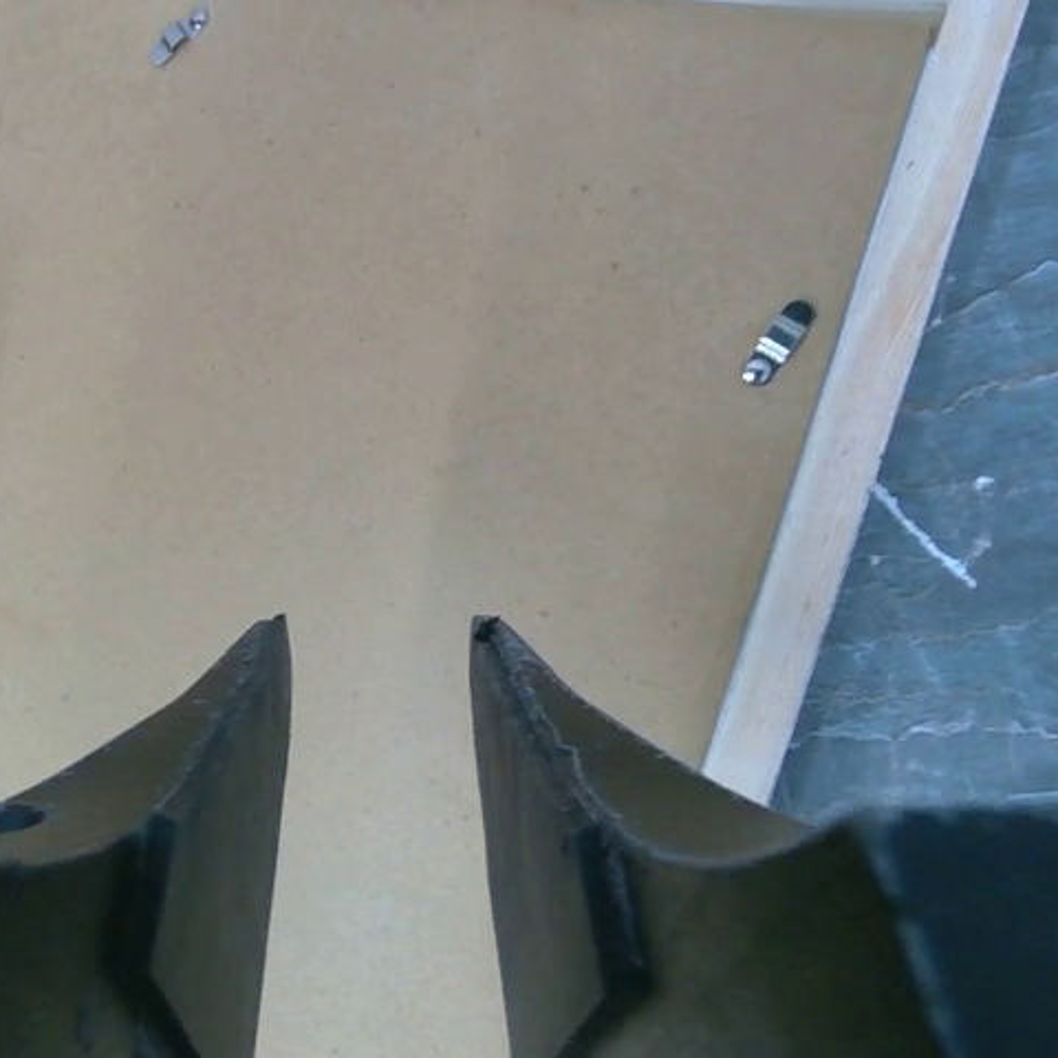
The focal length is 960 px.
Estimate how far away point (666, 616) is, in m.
0.244
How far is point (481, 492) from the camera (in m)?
0.266
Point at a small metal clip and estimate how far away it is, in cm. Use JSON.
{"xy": [781, 340], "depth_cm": 23.5}
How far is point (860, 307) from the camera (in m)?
0.228
